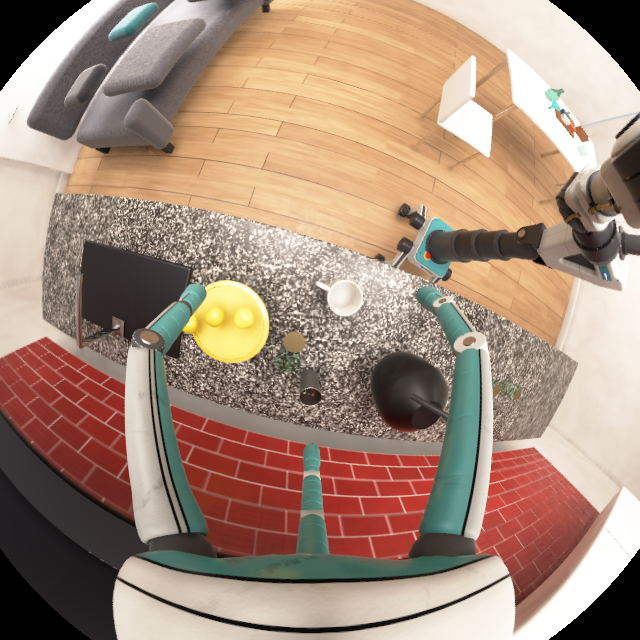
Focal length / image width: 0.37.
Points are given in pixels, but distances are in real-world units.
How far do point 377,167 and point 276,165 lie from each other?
2.285ft

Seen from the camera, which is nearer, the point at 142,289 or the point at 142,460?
the point at 142,460

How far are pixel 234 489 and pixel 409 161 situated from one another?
6.723ft

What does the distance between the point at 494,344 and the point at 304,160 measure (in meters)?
1.533

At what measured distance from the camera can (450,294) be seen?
2.280 feet

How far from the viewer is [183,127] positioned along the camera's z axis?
1.169m

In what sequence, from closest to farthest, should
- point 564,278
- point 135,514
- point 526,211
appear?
point 135,514 < point 526,211 < point 564,278

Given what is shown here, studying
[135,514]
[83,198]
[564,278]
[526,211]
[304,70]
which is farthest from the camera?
[564,278]

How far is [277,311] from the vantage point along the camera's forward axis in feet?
2.183

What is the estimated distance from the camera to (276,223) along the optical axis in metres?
1.442

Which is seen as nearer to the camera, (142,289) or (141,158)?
(142,289)

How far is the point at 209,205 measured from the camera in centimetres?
136.6

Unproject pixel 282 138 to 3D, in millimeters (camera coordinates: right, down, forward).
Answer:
(-259, -1252, 1287)

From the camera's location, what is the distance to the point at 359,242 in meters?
1.514

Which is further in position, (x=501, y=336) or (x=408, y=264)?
(x=408, y=264)

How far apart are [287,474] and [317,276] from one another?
599mm

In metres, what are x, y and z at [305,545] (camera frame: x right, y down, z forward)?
(-0.007, 0.103, 0.073)

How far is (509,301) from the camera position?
1723 mm

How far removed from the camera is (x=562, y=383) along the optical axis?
2.989 ft

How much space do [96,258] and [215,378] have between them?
0.616m

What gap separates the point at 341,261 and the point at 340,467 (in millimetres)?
671

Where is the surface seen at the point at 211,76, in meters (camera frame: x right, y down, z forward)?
(-0.892, -2.003, 1.048)

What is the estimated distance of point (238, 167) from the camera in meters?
1.317
